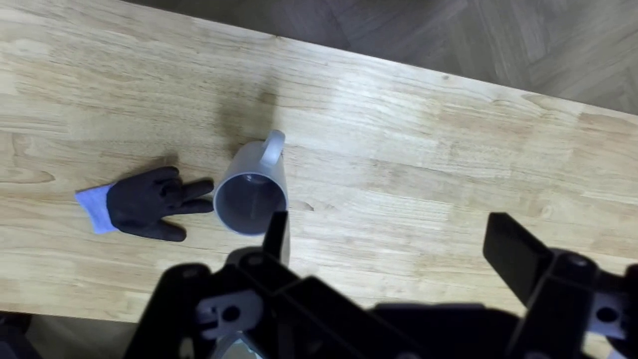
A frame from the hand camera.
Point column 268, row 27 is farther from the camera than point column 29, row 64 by 25.6 in.
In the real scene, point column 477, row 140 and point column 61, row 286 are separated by 27.5 in, point to point.
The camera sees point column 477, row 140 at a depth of 21.3 in.
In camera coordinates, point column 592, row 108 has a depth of 21.0 in.
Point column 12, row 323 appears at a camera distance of 54.8 in.
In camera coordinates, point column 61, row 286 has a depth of 23.6 in.
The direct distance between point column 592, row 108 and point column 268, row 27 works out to 34.3 in.
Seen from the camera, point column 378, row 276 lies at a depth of 25.2 in.
